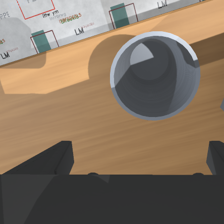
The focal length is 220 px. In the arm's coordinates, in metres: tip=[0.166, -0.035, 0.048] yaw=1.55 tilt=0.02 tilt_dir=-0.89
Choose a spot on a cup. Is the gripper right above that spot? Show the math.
Cup: at (155, 76)
Spot straight below the gripper: (138, 101)
Error right in the image ≈ 0.019 m
Error up in the image ≈ 0.009 m
Image right, in the arm's axes = (cos(yaw), sin(yaw)) = (cos(1.55), sin(1.55)) = (0.021, 1.000)
Image up, in the arm's axes = (-sin(yaw), cos(yaw)) = (-1.000, 0.021)
Move = error right × image right + error up × image up = 0.019 × (0.021, 1.000) + 0.009 × (-1.000, 0.021) = (-0.009, 0.019) m
New position = tip + move = (0.166, -0.035) + (-0.009, 0.019) = (0.157, -0.016) m
Length of the move = √((-0.009)² + 0.019²) = 0.021 m
Lined up (within 0.02 m)? 0.021 ≥ 0.02, so no
